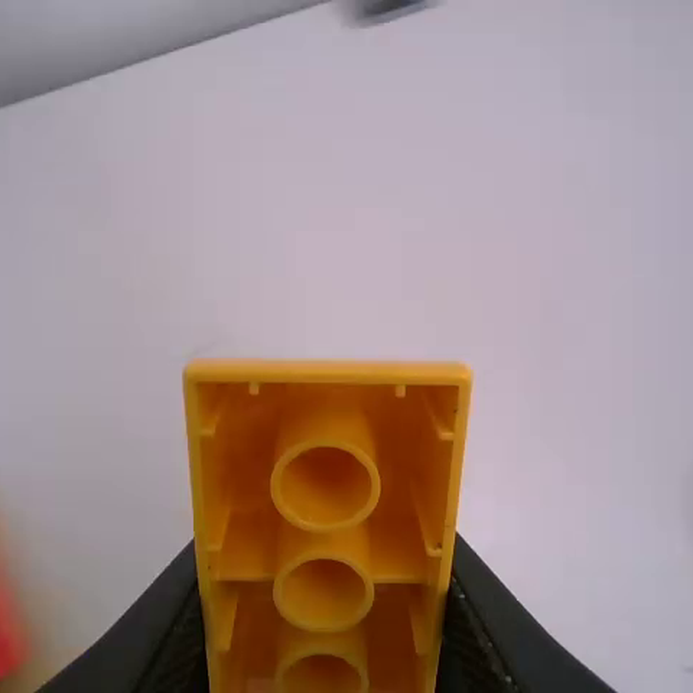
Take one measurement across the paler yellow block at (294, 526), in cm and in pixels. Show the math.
Actual size ≈ 3.3 cm
Edges: (195, 526), (455, 526)
Size in pixels = 455 - 195 = 260 px
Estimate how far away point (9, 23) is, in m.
0.300
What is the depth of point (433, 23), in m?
0.388
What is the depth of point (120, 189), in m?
0.310
